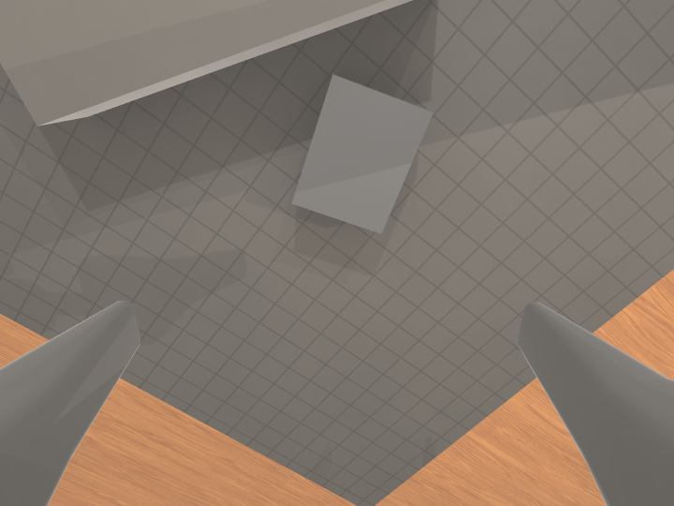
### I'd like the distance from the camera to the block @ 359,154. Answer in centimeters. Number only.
14

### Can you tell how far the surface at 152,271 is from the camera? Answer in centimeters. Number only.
18

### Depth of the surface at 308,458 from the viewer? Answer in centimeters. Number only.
23

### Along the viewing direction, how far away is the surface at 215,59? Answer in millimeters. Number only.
120

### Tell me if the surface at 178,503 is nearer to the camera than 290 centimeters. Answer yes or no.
yes

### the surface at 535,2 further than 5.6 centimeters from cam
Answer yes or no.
yes

